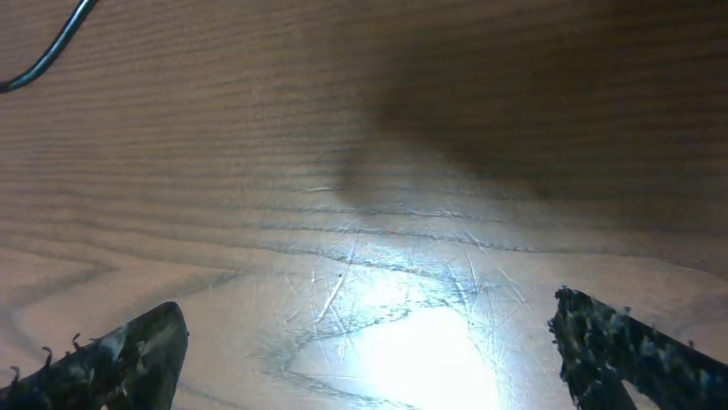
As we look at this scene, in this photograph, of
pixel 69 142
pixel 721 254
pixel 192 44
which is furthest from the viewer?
pixel 69 142

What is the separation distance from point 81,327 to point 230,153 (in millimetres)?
146

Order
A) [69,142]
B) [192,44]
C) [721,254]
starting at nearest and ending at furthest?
[721,254] → [192,44] → [69,142]

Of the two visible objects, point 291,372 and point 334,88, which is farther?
point 291,372

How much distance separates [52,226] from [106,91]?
8.6 centimetres

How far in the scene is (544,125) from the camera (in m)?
0.13

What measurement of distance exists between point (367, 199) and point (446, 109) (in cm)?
4.6

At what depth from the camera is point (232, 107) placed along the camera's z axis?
16.1 centimetres

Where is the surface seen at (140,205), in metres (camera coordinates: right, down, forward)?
(-0.110, 0.001, 0.184)

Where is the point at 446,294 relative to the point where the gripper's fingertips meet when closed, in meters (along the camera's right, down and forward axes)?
(0.035, 0.002, 0.053)

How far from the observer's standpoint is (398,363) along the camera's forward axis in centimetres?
15.9

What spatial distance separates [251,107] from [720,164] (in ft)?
0.56

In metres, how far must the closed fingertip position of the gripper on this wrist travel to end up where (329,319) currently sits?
0.07

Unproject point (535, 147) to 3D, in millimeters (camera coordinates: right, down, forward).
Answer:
(62, -20, 131)

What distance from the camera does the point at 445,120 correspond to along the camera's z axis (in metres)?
0.14

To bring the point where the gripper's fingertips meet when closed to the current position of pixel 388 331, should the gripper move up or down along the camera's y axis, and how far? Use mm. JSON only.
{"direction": "down", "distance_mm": 20}

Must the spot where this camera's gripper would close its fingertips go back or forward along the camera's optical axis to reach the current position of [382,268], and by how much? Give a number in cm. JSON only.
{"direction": "forward", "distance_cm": 5.9}

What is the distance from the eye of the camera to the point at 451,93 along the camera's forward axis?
136 millimetres

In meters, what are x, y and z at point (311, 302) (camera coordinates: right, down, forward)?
(-0.022, 0.044, 0.166)

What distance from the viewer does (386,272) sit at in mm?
154

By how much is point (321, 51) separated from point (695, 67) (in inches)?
4.97

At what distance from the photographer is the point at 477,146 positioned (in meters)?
0.14

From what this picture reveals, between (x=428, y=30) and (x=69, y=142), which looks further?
(x=69, y=142)

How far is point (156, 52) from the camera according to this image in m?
0.17

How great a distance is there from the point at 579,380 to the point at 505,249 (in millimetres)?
59

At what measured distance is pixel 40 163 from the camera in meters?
0.20
